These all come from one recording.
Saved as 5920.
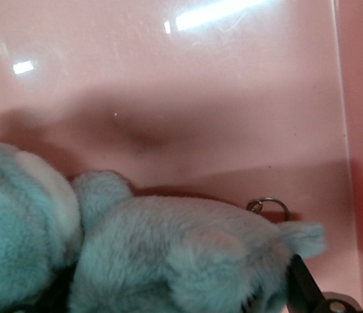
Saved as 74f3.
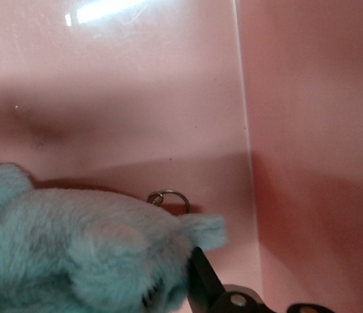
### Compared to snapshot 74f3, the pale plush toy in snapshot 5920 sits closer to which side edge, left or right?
right

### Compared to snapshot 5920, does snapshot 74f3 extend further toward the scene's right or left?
right

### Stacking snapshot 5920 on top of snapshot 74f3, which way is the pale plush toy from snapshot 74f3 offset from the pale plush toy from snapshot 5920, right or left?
left

